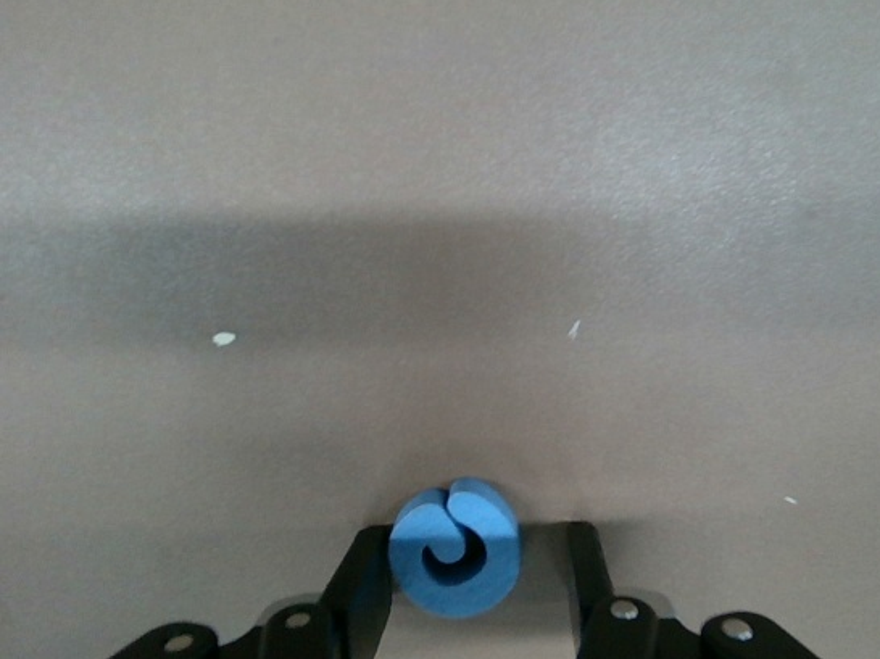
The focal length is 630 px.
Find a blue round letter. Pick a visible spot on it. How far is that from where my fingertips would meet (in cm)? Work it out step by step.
Where the fingertips would meet: at (478, 558), depth ≈ 16.4 cm
Blue round letter: at (455, 547), depth ≈ 14.4 cm
Ahead = object depth - fingertip depth = 14.4 - 16.4 = -2.0 cm
Right of the fingertips ≈ -0.4 cm
Down from the fingertips ≈ -1.0 cm
Total distance = √(ahead² + right² + down²) = √((-2.0)² + (-0.4)² + (-1.0)²) = 2.3 cm
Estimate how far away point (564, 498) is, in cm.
15.2
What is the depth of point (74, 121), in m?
0.137
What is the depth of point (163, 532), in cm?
15.2
